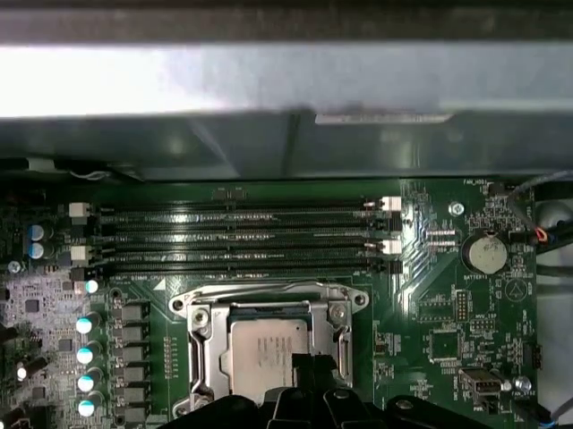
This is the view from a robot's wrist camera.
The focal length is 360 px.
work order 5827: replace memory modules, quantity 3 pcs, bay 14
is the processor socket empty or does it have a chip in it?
it has a chip in it
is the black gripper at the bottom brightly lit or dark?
dark
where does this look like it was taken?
inside a computer case
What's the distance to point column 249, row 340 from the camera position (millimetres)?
About 176 millimetres
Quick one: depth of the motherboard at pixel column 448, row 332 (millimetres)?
About 187 millimetres
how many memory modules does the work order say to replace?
the work order says to replace 3 pcs.
